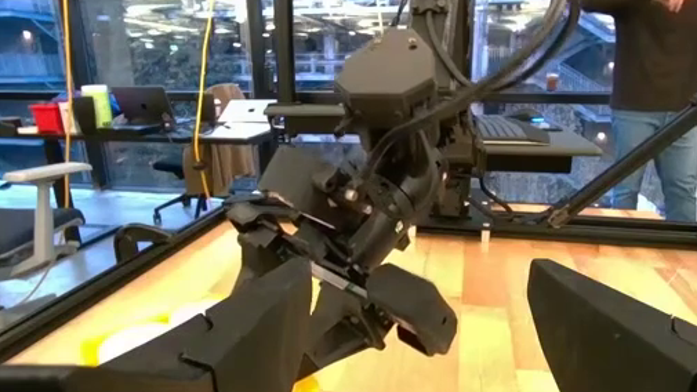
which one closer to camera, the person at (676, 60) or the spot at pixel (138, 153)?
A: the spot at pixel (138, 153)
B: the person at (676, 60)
B: the person at (676, 60)
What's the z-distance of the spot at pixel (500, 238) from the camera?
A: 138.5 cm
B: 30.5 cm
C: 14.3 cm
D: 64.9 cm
D: 64.9 cm
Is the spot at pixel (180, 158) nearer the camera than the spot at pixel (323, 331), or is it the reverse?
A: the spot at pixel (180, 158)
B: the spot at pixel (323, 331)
B: the spot at pixel (323, 331)
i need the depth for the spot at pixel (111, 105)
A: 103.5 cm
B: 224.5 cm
B: 224.5 cm
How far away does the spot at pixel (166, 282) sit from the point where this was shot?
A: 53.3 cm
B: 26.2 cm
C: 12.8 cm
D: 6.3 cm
A: 53.3 cm
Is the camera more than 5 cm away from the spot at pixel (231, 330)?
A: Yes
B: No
A: Yes
